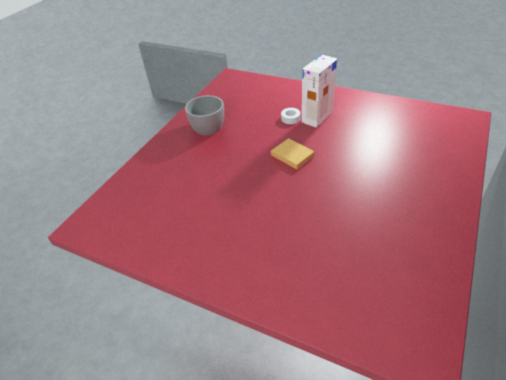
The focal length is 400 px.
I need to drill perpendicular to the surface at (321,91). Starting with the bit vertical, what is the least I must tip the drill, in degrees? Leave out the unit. 90
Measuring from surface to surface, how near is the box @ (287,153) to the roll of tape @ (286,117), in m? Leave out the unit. 0.09
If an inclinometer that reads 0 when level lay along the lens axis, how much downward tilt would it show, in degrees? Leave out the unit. 44
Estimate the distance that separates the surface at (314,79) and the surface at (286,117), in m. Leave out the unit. 0.15
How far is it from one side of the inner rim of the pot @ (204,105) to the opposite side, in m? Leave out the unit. 0.10
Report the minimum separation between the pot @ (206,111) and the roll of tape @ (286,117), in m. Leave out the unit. 0.16
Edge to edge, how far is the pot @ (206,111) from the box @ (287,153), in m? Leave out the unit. 0.18
